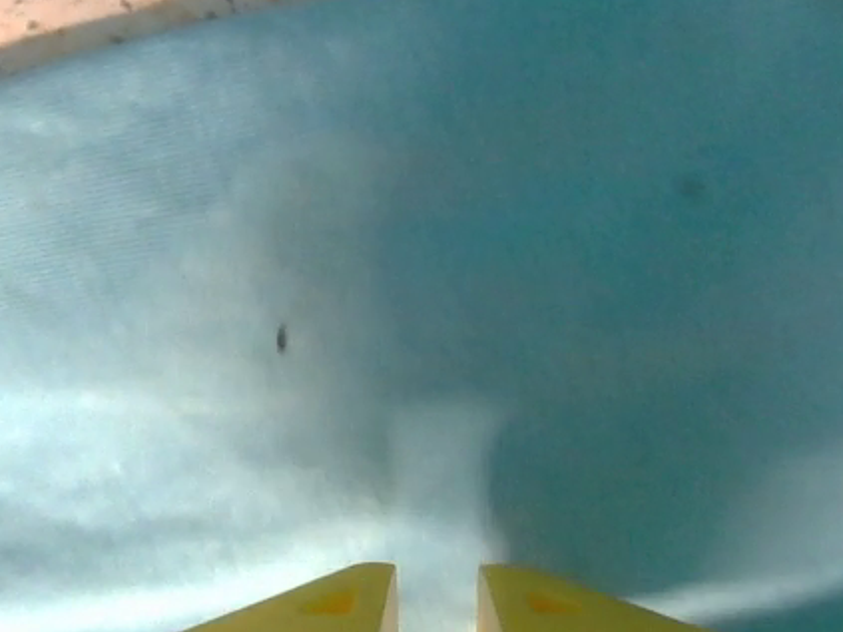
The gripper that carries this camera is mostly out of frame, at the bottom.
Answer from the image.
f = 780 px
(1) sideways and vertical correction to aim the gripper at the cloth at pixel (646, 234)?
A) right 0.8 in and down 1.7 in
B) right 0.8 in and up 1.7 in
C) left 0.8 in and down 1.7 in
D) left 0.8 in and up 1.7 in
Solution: B
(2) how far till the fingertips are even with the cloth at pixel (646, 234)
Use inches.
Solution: 0.3 in
